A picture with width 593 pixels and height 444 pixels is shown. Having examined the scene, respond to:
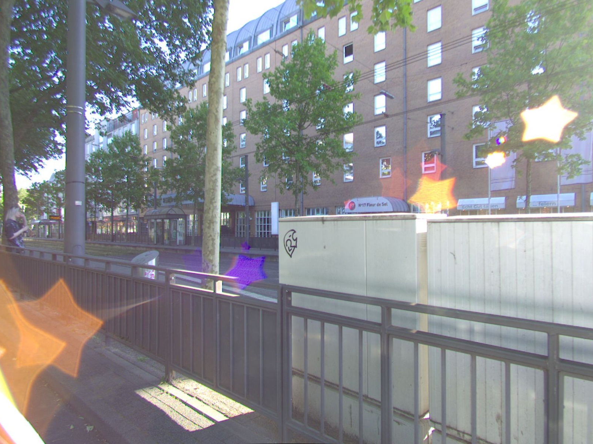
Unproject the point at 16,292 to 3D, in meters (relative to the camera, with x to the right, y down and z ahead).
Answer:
(-5.52, 1.35, 7.26)

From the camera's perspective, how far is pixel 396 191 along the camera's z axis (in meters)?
31.2

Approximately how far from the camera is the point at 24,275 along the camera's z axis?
22.5 ft

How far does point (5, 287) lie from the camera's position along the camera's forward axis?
26.3 ft

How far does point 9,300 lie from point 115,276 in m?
3.31

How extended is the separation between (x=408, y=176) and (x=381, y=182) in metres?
2.46

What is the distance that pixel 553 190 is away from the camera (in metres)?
23.8

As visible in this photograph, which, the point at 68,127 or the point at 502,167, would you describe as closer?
the point at 68,127

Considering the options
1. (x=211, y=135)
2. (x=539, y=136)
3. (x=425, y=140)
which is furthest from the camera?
(x=425, y=140)

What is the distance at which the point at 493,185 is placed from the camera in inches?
862

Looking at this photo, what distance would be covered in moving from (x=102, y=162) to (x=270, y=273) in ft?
131

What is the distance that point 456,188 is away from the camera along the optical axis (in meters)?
27.7

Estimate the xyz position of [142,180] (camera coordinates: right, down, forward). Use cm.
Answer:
(-1588, -413, 3806)

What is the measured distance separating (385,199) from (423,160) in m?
4.64

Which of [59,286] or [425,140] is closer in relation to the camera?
[59,286]

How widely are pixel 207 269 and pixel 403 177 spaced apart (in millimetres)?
20611

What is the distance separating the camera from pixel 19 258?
7.03m

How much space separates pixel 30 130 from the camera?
19068 mm

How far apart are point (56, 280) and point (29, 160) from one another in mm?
39690

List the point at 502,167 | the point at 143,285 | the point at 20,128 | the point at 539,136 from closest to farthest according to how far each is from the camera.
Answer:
1. the point at 143,285
2. the point at 539,136
3. the point at 20,128
4. the point at 502,167

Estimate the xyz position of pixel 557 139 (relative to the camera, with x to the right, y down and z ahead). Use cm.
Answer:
(796, -246, 1135)

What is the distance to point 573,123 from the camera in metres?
13.4

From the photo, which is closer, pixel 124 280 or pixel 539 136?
pixel 124 280
